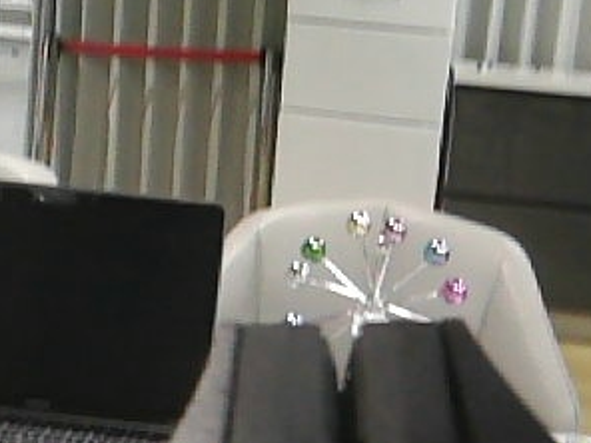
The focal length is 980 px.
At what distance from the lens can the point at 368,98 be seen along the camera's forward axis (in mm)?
3375

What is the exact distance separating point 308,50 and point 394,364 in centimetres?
333.4

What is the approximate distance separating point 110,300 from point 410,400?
82.9 cm

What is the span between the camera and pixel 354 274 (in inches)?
46.52

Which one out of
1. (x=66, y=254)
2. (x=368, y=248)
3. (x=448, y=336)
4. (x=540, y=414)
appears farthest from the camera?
(x=368, y=248)

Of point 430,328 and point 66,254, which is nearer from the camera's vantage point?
point 430,328

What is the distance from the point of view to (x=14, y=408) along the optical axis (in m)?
0.917

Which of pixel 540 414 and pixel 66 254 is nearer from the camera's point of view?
pixel 66 254

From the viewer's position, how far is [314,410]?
101mm

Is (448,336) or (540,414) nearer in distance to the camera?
(448,336)

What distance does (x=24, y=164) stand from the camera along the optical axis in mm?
1354

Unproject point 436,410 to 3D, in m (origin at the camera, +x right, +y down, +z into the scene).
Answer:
(0.014, 0.019, 0.101)

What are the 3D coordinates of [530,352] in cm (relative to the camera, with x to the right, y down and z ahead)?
(24.8, 13.7, 105.0)

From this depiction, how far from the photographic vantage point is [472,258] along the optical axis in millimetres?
1141

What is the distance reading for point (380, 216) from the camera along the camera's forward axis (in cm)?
121.5

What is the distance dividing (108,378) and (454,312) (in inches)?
16.11

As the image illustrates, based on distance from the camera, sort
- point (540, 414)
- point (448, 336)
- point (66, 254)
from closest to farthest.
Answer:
point (448, 336)
point (66, 254)
point (540, 414)

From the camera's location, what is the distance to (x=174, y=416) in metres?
0.909

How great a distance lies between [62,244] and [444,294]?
34.8 cm

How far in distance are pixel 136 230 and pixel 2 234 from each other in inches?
4.86

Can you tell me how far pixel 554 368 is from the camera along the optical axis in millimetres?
1035

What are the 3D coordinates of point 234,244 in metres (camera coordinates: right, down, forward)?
(-0.072, 0.027, 1.168)

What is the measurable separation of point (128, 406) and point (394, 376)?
0.836 metres
